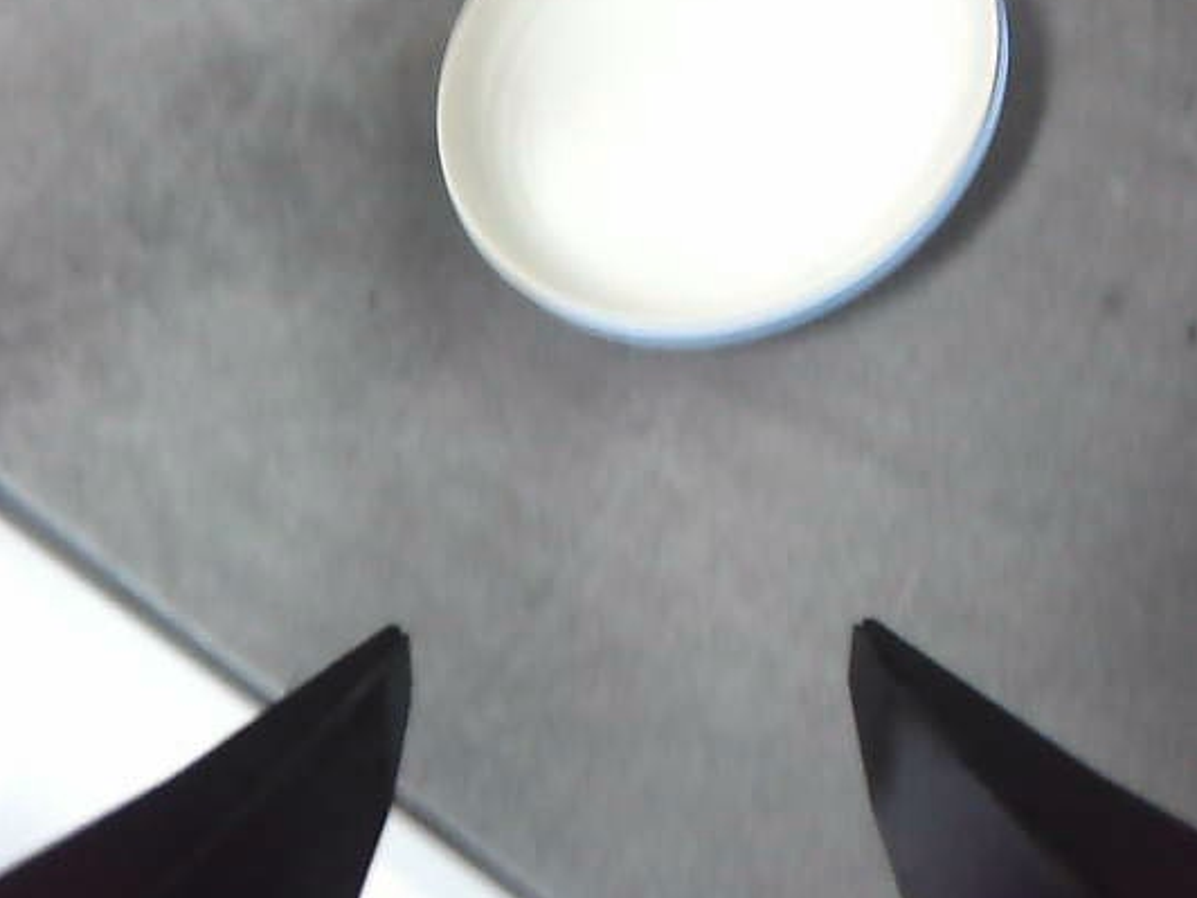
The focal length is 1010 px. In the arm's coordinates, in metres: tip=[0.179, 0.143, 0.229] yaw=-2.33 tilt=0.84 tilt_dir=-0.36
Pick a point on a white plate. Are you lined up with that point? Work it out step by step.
White plate: at (721, 88)
Going straight down, the gripper lands at: (900, 761)
Gap right in the picture ≈ -0.041 m
Gap up in the picture ≈ 0.241 m
Picture right, in the arm's axes = (cos(yaw), sin(yaw)) = (cos(-2.33), sin(-2.33)) = (-0.688, -0.725)
Picture up, in the arm's axes = (-sin(yaw), cos(yaw)) = (0.725, -0.688)
Move = gap right × picture right + gap up × picture up = -0.041 × (-0.688, -0.725) + 0.241 × (0.725, -0.688) = (0.203, -0.136) m
Goal = tip + move = (0.179, 0.143) + (0.203, -0.136) = (0.382, 0.007) m
Distance to move = √(0.203² + (-0.136)²) = 0.244 m
Lined up (within 0.02 m)? 0.244 ≥ 0.02, so no
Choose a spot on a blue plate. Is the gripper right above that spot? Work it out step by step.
Blue plate: at (964, 183)
Going straight down, the gripper lands at: (900, 761)
Gap right in the picture ≈ 0.040 m
Gap up in the picture ≈ 0.172 m
Picture right, in the arm's axes = (cos(yaw), sin(yaw)) = (cos(-2.33), sin(-2.33)) = (-0.688, -0.725)
Picture up, in the arm's axes = (-sin(yaw), cos(yaw)) = (0.725, -0.688)
Move = gap right × picture right + gap up × picture up = 0.040 × (-0.688, -0.725) + 0.172 × (0.725, -0.688) = (0.097, -0.147) m
Goal = tip + move = (0.179, 0.143) + (0.097, -0.147) = (0.276, -0.004) m
Distance to move = √(0.097² + (-0.147)²) = 0.176 m
Lined up (within 0.02 m)? 0.176 ≥ 0.02, so no
